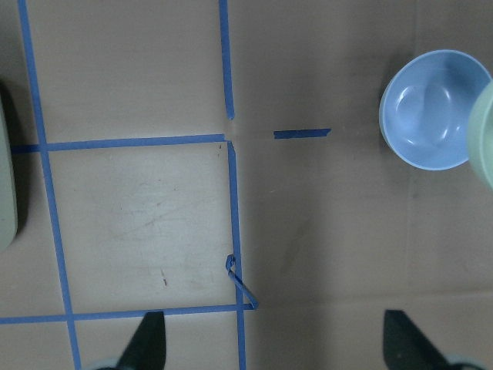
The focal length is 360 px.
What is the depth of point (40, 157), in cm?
45.7
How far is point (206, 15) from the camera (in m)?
0.432
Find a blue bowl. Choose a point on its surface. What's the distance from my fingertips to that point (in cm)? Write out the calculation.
Where the fingertips would meet: pixel (276, 314), depth ≈ 16.0 cm
Blue bowl: pixel (427, 109), depth ≈ 45.3 cm
Ahead = object depth - fingertip depth = 45.3 - 16.0 = 29.3 cm
Right of the fingertips ≈ 21.5 cm
Down from the fingertips ≈ -15.4 cm
Straight-line distance = sqrt(ahead^2 + right^2 + down^2) = sqrt(29.3^2 + 21.5^2 + (-15.4)^2) = 39.5 cm
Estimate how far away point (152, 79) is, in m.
0.444
